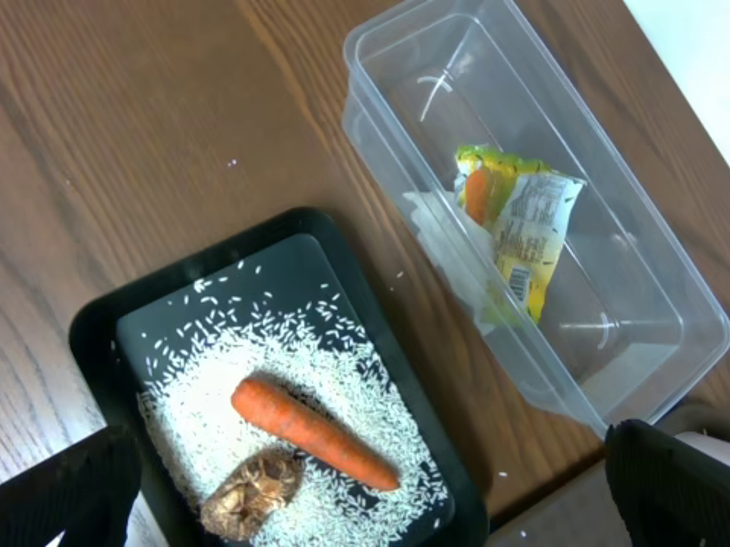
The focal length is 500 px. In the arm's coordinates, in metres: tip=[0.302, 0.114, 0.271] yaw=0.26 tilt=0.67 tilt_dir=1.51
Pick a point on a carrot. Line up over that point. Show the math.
Carrot: at (265, 404)
Spot straight below the gripper: (279, 382)
Error right in the image ≈ -0.010 m
Error up in the image ≈ -0.014 m
Image right, in the arm's axes = (cos(yaw), sin(yaw)) = (cos(0.26), sin(0.26)) = (0.966, 0.257)
Image up, in the arm's axes = (-sin(yaw), cos(yaw)) = (-0.257, 0.966)
Move = error right × image right + error up × image up = -0.010 × (0.966, 0.257) + (-0.014) × (-0.257, 0.966) = (-0.006, -0.016) m
Goal = tip + move = (0.302, 0.114) + (-0.006, -0.016) = (0.296, 0.098) m
Length of the move = √((-0.006)² + (-0.016)²) = 0.017 m
Lined up already (within 0.02 m)? 0.017 < 0.02, so yes
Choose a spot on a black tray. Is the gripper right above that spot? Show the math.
Black tray: at (113, 369)
Spot straight below the gripper: (279, 382)
Error right in the image ≈ -0.113 m
Error up in the image ≈ 0.008 m
Image right, in the arm's axes = (cos(yaw), sin(yaw)) = (cos(0.26), sin(0.26)) = (0.966, 0.257)
Image up, in the arm's axes = (-sin(yaw), cos(yaw)) = (-0.257, 0.966)
Move = error right × image right + error up × image up = -0.113 × (0.966, 0.257) + 0.008 × (-0.257, 0.966) = (-0.111, -0.021) m
Goal = tip + move = (0.302, 0.114) + (-0.111, -0.021) = (0.191, 0.093) m
Length of the move = √((-0.111)² + (-0.021)²) = 0.113 m
Lined up (within 0.02 m)? 0.113 ≥ 0.02, so no
